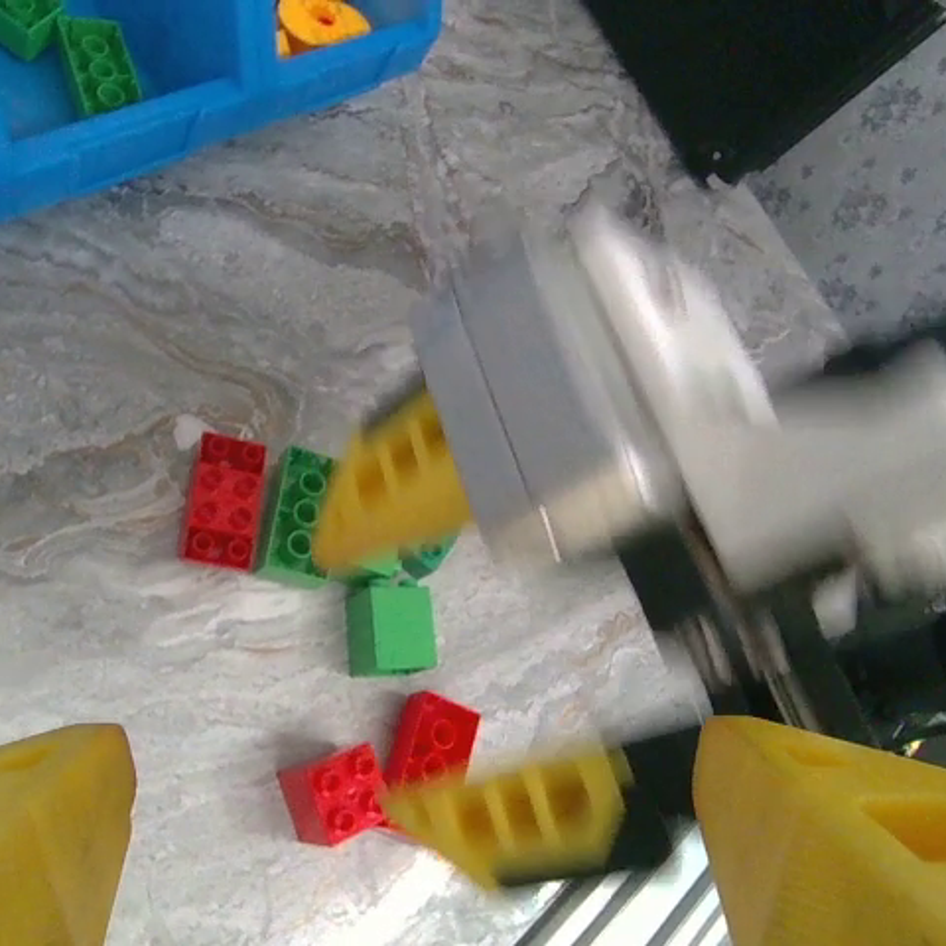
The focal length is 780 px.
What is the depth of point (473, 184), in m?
0.540
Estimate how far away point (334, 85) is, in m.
0.457
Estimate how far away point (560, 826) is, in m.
0.149
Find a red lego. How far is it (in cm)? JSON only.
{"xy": [332, 793], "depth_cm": 31.2}
